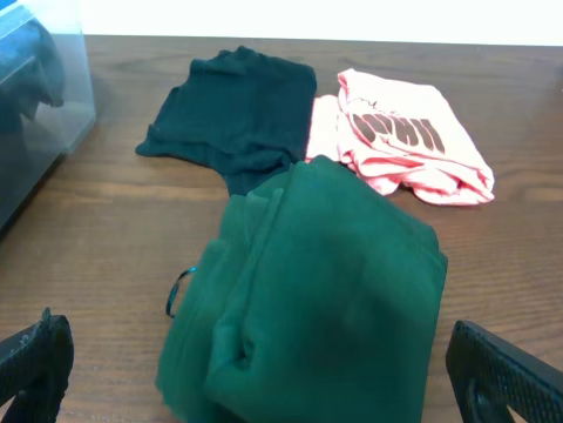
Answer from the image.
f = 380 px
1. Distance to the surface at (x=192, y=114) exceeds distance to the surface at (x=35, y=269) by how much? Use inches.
4 inches
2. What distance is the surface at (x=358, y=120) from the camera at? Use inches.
13 inches
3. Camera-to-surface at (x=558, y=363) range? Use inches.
10 inches
